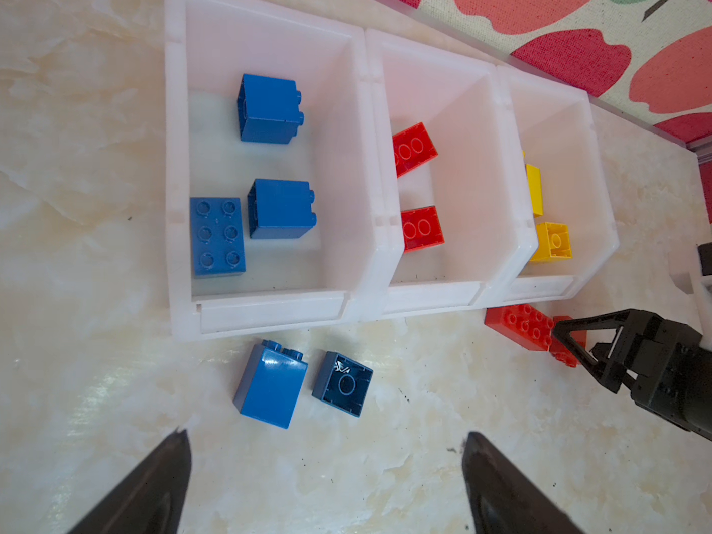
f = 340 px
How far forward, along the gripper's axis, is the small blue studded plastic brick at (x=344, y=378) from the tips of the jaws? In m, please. 0.116 metres
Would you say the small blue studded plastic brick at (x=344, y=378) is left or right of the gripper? Right
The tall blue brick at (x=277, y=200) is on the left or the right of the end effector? Left
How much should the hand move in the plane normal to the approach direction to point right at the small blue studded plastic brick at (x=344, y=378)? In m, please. Right by 0.013 metres; down by 0.093 metres
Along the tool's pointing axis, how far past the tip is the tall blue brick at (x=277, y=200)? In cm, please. 15.3 centimetres
